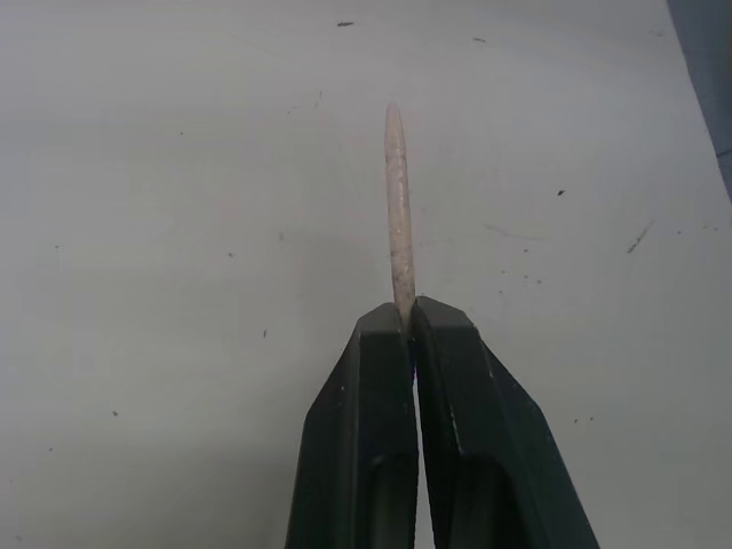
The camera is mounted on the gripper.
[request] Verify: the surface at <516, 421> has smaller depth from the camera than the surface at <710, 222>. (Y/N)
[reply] Y
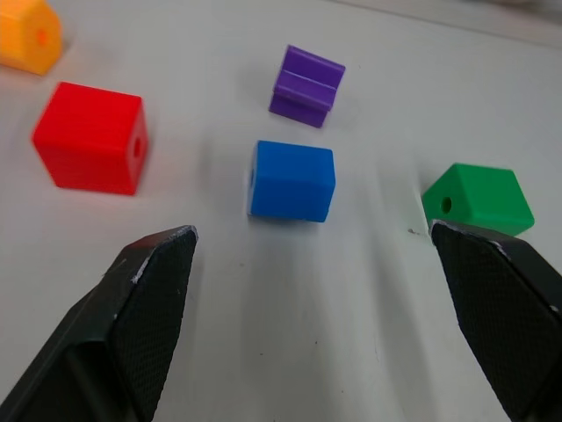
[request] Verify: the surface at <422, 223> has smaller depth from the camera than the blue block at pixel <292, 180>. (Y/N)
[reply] N
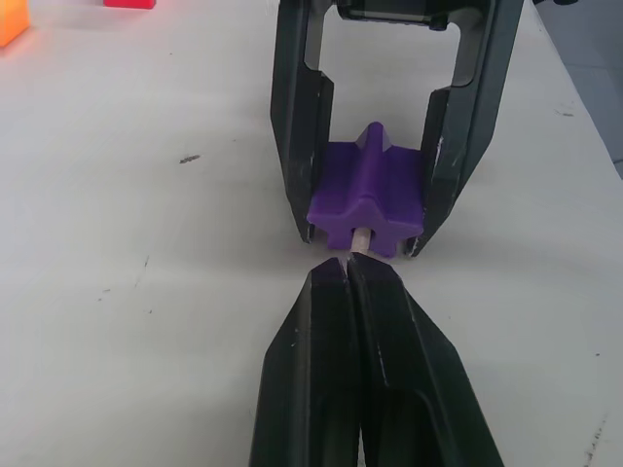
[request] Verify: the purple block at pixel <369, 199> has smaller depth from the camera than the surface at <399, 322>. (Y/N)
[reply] N
